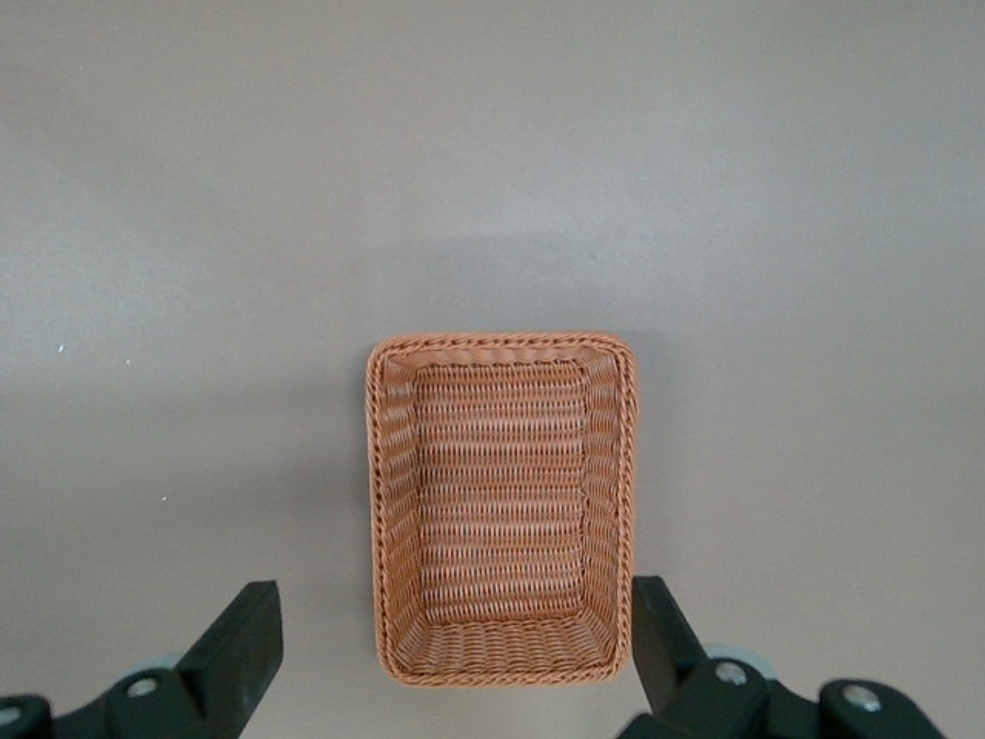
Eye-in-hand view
How far the fingers are from the basket near (504,431) in cm? Digits only.
43.5
